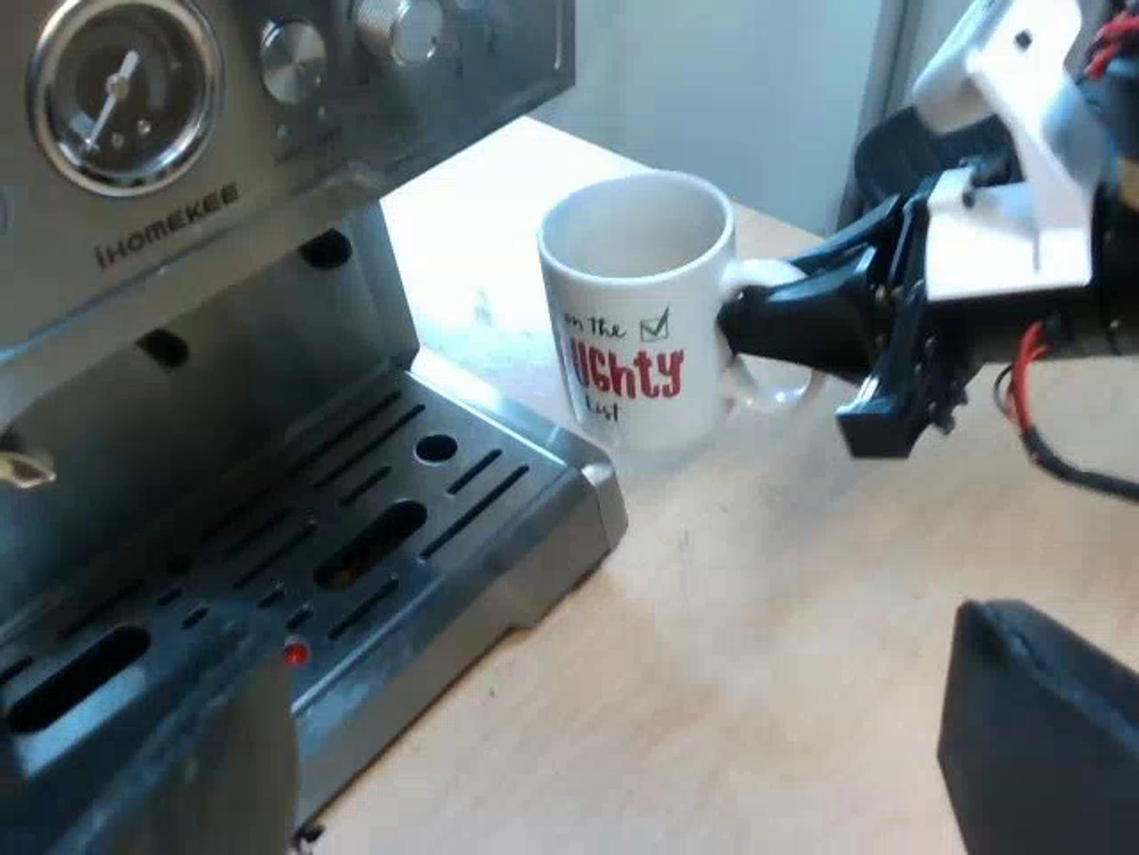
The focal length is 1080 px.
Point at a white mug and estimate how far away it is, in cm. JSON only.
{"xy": [630, 303], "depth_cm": 40.8}
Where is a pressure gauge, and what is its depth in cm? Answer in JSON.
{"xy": [123, 89], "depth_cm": 23.2}
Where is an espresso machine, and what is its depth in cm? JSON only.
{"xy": [214, 234], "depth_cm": 26.7}
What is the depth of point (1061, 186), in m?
0.324
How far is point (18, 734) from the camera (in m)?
0.377
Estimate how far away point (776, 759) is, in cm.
43.3
